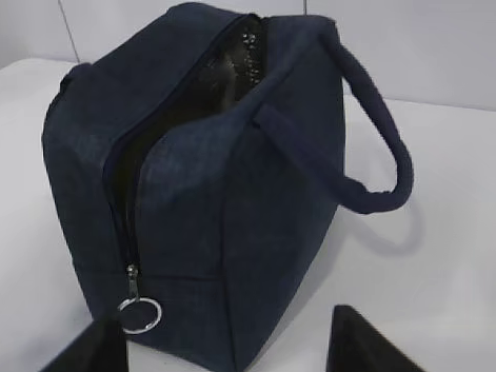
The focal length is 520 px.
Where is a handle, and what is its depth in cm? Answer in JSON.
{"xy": [349, 192], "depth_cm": 27.1}
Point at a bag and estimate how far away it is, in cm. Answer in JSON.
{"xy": [195, 142], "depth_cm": 26.1}
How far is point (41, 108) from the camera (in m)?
0.738
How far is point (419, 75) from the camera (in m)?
0.597
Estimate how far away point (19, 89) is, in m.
0.800
